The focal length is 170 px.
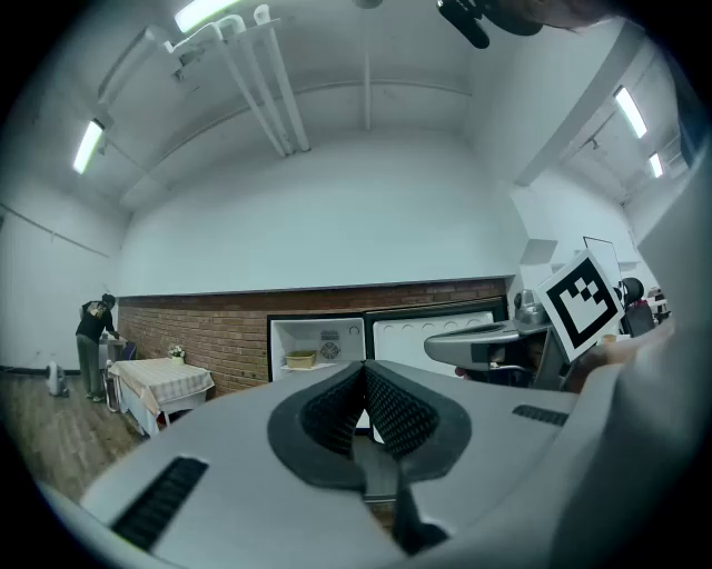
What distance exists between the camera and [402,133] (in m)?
1.38

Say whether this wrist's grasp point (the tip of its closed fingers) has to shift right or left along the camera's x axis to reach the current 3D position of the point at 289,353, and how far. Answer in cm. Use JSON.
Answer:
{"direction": "left", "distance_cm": 32.8}

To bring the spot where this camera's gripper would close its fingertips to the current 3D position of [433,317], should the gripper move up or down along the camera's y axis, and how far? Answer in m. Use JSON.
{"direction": "down", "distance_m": 0.045}

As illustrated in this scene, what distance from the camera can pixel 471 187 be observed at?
120.3 centimetres

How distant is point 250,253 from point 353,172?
3.515 feet

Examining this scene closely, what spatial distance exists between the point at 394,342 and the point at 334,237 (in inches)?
34.68

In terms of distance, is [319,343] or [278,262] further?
[278,262]

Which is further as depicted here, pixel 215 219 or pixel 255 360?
pixel 215 219

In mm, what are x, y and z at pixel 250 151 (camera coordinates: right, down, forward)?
(-1254, -1530, 1471)

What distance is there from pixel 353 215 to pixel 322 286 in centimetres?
56.8

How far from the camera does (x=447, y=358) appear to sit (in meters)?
0.18

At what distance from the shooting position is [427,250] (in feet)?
3.61

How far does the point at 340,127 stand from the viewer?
1.45 meters

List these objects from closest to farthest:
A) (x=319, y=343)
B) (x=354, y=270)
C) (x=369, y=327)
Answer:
(x=369, y=327) → (x=319, y=343) → (x=354, y=270)

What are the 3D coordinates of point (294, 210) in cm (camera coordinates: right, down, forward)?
(-50.6, -56.8, 122.8)

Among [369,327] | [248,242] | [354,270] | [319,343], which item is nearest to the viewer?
[369,327]

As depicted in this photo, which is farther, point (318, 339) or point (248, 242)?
point (248, 242)

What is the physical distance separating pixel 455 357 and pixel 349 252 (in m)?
1.01

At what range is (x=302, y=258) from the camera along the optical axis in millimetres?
1138

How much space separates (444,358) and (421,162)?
1.67m

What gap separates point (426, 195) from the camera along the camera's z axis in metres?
1.20

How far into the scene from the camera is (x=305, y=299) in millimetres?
1194

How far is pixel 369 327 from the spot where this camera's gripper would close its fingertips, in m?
0.44

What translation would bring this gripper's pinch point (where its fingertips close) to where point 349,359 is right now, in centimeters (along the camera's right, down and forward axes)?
(-4.7, 32.2, 65.5)

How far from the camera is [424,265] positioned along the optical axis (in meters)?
1.08

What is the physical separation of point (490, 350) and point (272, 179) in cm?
183.5

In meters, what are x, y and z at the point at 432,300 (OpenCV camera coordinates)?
(0.534, 0.135, 1.148)
